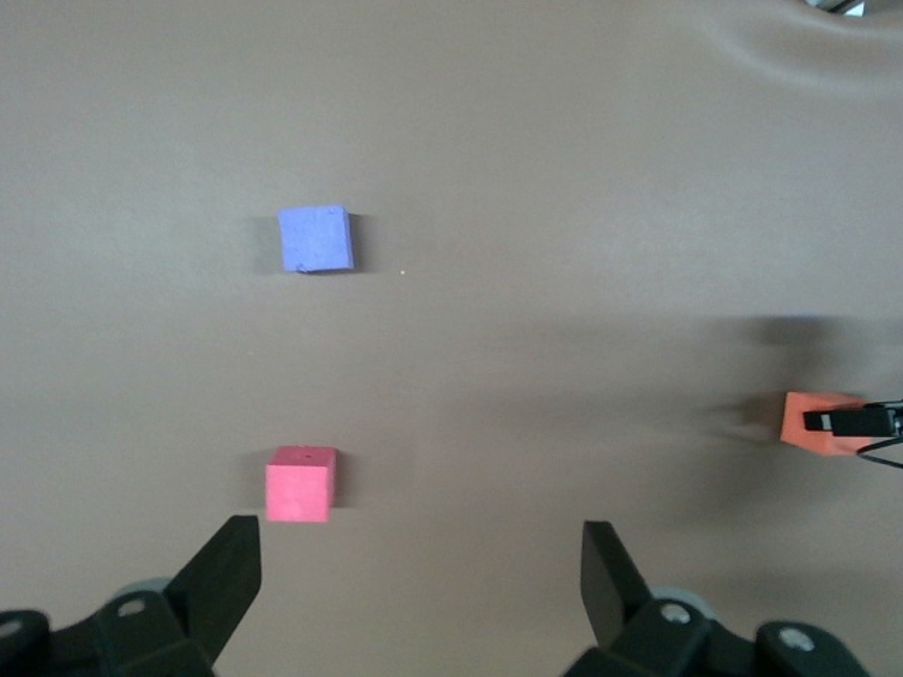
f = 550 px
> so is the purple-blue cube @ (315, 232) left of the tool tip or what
yes
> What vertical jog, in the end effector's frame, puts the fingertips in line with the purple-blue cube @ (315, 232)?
up by 13.7 cm
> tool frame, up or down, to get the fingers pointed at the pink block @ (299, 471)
down
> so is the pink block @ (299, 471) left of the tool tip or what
yes
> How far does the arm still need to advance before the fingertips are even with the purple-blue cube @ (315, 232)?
approximately 36.5 cm
